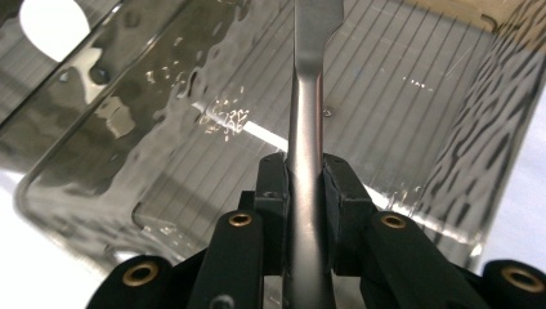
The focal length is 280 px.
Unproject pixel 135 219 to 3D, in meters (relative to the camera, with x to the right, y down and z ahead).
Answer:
(-0.088, 0.042, 0.179)

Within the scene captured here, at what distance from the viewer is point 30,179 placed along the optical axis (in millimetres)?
107

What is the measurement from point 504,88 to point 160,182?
0.668 ft

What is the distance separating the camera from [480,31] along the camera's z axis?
205 millimetres

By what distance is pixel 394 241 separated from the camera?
0.062 meters

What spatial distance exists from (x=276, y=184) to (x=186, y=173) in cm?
12.0

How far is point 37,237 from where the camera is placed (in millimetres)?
179

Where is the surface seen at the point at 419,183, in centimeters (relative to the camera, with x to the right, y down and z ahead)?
(9.1, 1.8, 17.4)

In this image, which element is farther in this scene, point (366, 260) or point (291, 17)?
point (291, 17)

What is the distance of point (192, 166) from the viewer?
0.188 m

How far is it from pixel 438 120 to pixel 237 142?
13.5 cm

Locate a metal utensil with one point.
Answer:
[308,160]

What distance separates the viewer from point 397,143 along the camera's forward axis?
184 millimetres

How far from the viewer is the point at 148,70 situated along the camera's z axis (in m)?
0.144

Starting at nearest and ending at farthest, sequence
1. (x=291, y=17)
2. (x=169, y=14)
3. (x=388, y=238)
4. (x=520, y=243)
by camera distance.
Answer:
(x=388, y=238) → (x=169, y=14) → (x=520, y=243) → (x=291, y=17)

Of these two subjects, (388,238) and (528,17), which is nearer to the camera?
(388,238)

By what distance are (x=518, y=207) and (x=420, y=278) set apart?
0.162 meters

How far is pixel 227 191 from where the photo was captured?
0.593ft
